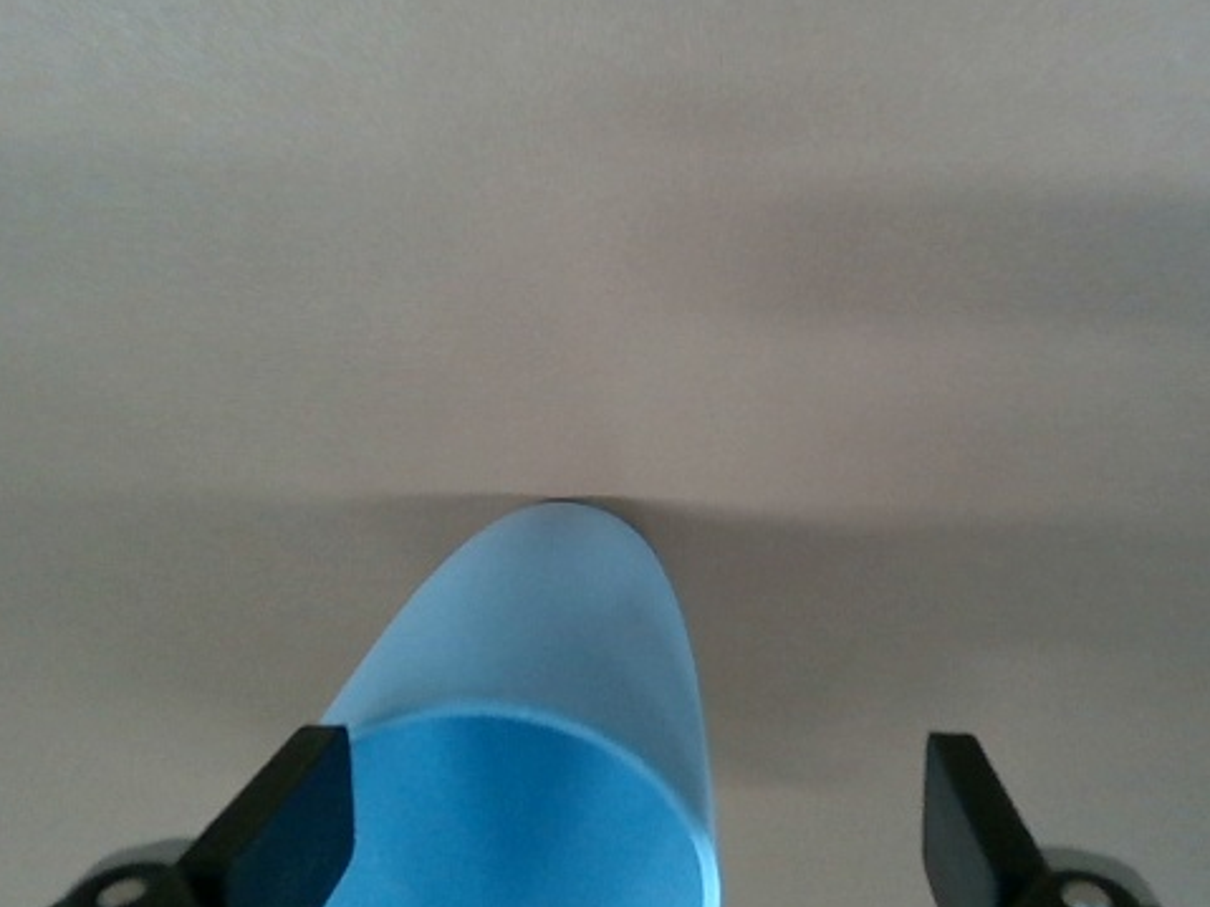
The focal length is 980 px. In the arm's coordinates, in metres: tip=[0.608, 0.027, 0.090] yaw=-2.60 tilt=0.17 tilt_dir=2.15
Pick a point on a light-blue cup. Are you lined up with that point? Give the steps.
Light-blue cup: pixel (534, 860)
Spot straight below the gripper: (647, 743)
Offset right in the picture ~ -0.028 m
Offset up in the picture ~ -0.053 m
Picture right, in the arm's axes = (cos(yaw), sin(yaw)) = (cos(-2.60), sin(-2.60)) = (-0.857, -0.516)
Picture up, in the arm's axes = (-sin(yaw), cos(yaw)) = (0.516, -0.857)
Move = offset right * picture right + offset up * picture up = -0.028 * (-0.857, -0.516) + (-0.053) * (0.516, -0.857) = (-0.003, 0.060) m
Target = tip + move = (0.608, 0.027) + (-0.003, 0.060) = (0.605, 0.087) m
Length of the move = sqrt((-0.003)**2 + 0.060**2) = 0.060 m
Lined up (within 0.02 m)? 0.060 >= 0.02, so no
